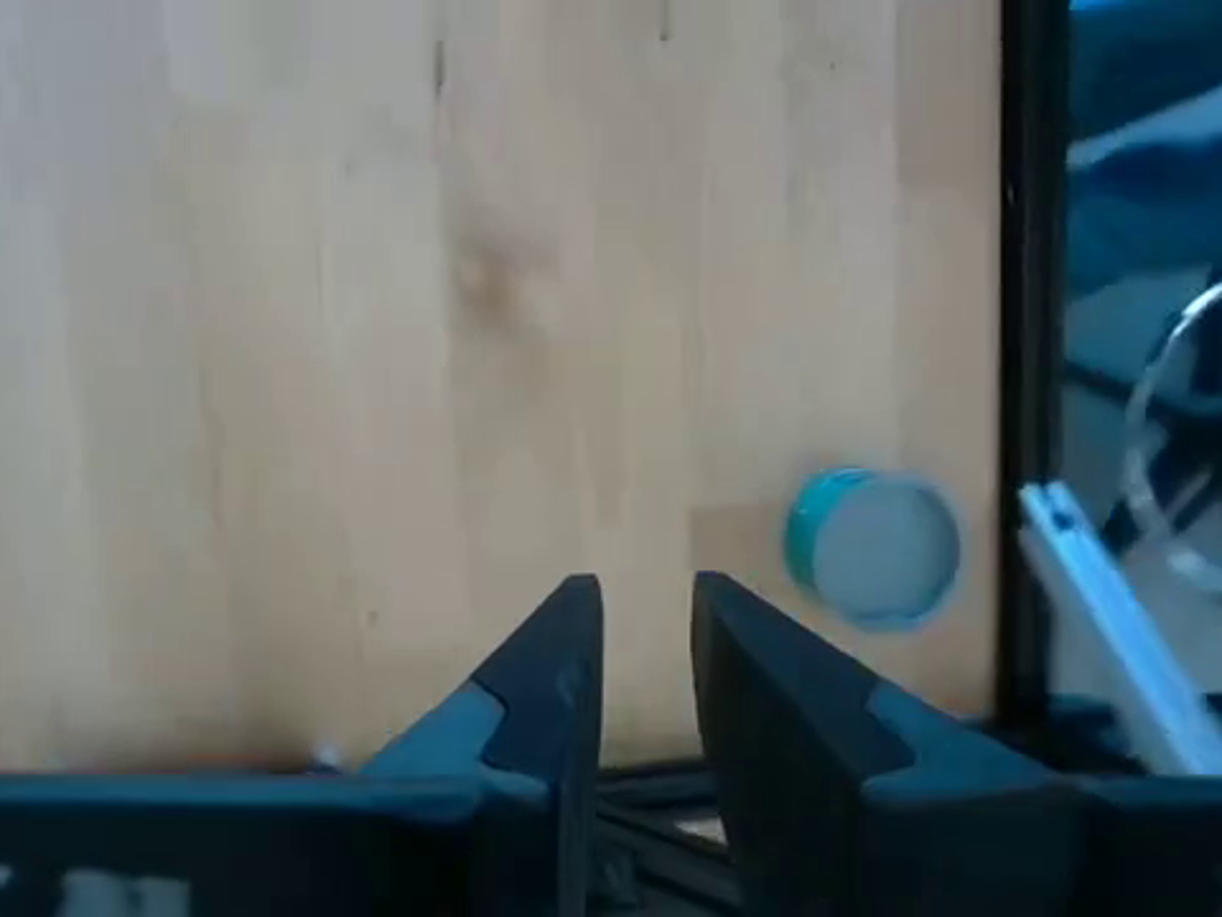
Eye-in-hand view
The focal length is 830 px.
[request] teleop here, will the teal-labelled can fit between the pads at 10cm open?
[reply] Yes.
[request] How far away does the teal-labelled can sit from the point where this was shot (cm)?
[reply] 33
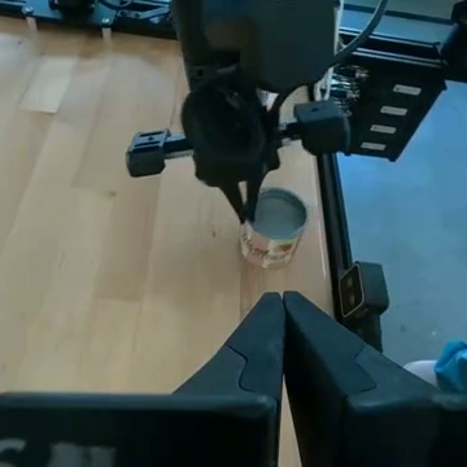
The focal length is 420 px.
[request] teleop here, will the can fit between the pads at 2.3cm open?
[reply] No.
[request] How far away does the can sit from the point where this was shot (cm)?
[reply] 42
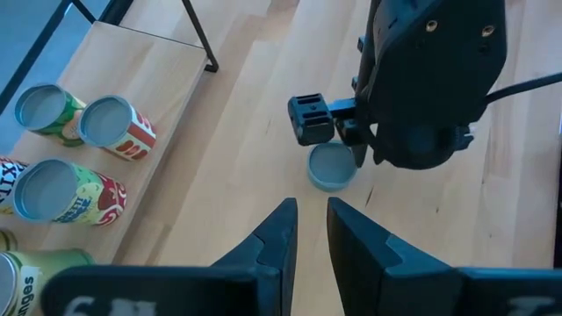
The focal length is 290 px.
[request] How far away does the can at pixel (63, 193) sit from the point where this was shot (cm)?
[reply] 28
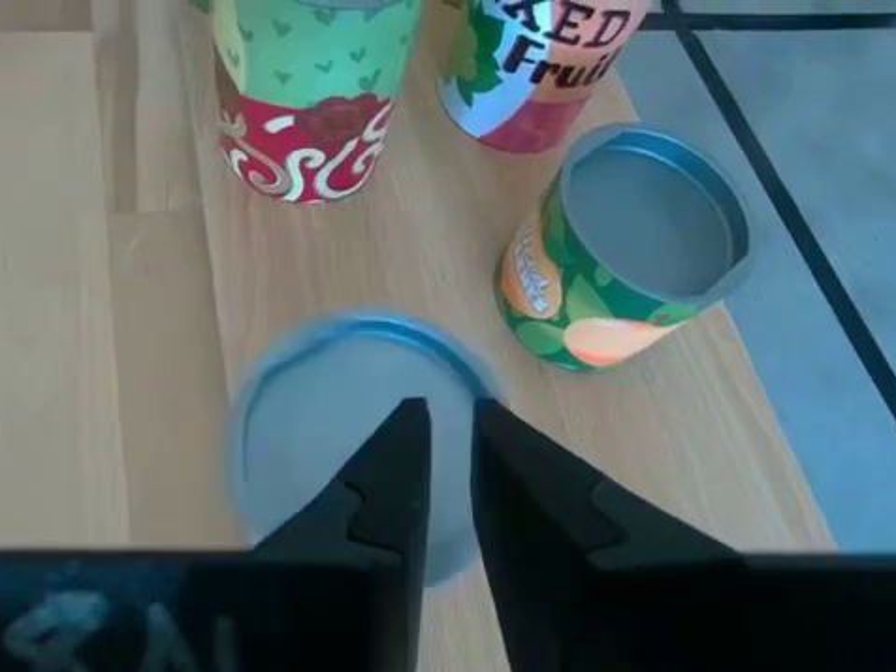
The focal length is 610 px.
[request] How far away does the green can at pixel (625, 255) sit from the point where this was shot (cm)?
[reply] 18
